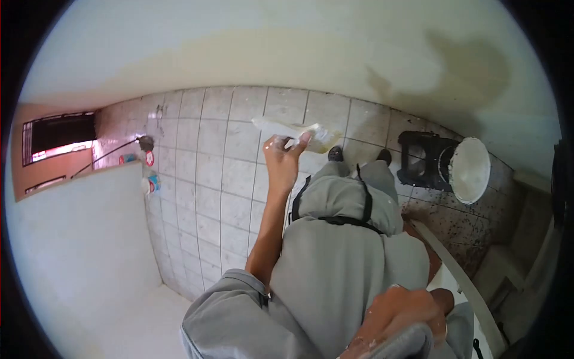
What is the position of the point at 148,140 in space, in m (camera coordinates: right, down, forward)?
(-1.585, -0.526, 1.610)

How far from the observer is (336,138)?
1.118 ft

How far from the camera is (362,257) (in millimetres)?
248

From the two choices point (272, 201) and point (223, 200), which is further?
point (223, 200)

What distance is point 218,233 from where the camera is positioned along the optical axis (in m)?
1.68

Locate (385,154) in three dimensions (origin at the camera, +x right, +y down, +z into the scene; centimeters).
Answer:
(68.4, -22.2, 112.4)

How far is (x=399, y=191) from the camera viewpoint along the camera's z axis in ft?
3.82

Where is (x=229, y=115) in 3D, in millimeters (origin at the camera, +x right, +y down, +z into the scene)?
(-462, -573, 1347)

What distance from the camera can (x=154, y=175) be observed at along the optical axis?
1.70 metres

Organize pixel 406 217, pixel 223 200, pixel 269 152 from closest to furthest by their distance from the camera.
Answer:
1. pixel 269 152
2. pixel 406 217
3. pixel 223 200

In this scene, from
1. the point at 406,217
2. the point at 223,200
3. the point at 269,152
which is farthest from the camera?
the point at 223,200

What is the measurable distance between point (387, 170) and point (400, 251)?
1.733 ft

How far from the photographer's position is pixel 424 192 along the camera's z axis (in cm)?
112.4

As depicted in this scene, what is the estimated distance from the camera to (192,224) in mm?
1743

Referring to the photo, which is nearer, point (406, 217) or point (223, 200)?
point (406, 217)

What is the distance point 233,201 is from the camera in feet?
5.07

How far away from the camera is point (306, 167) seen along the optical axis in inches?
50.86

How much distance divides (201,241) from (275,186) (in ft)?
6.04

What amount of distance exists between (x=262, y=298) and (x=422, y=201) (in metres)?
1.40

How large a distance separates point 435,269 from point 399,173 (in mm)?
717

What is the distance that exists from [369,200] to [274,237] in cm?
23.8

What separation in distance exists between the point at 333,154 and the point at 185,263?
2218 mm
